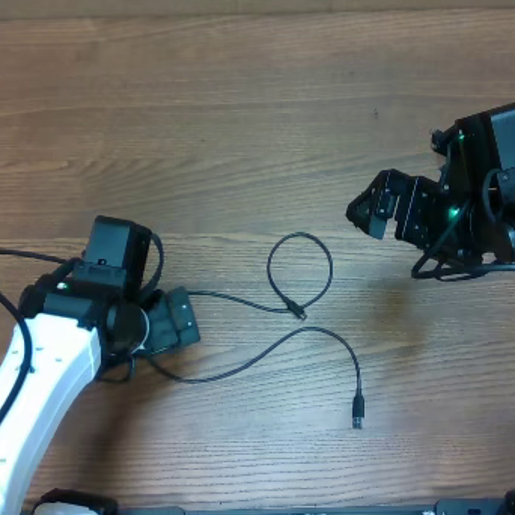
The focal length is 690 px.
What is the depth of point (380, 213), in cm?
65.7
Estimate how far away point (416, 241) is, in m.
0.65
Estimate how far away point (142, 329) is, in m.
0.70
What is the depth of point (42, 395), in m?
0.49
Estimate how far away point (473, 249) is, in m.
0.62
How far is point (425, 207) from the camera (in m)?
0.66
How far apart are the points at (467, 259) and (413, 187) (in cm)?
9.6
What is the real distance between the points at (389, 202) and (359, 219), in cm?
5.3
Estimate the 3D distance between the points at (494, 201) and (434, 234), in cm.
7.8
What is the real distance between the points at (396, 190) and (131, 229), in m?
0.26
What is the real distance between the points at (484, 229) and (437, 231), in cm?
5.9
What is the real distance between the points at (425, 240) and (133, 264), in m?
0.28
